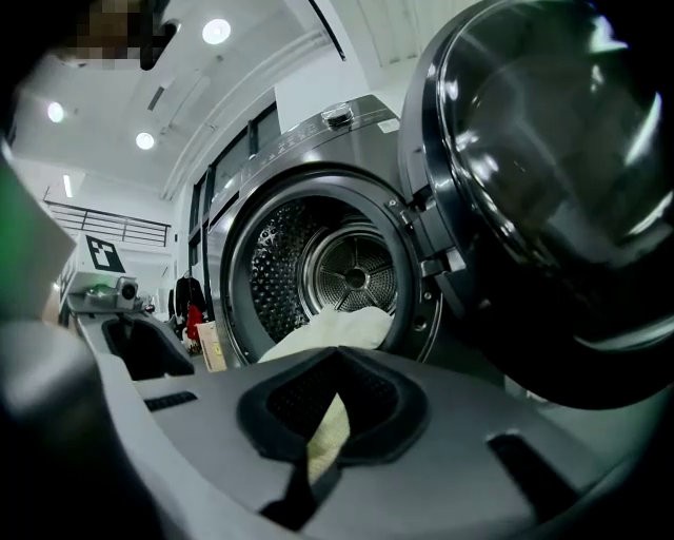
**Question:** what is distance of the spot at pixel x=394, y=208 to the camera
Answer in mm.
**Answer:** Close to 217 millimeters.

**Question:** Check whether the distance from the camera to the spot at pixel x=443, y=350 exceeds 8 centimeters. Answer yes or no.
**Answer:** Yes

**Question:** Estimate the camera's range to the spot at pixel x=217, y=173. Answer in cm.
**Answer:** The depth is 303.0 centimeters.

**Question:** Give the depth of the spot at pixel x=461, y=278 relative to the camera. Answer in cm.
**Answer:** The spot at pixel x=461, y=278 sits about 13.4 centimeters away.

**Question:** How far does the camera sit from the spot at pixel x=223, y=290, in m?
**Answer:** Looks like 0.361 meters.

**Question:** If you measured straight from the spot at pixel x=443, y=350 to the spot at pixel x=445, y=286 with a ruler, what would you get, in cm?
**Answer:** approx 9.7 centimeters

